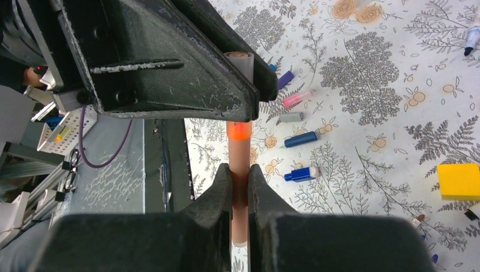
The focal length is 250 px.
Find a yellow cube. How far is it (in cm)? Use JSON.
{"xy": [459, 175], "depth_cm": 19.0}
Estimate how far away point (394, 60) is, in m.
0.28
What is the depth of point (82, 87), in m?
0.12
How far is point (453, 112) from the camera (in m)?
0.23
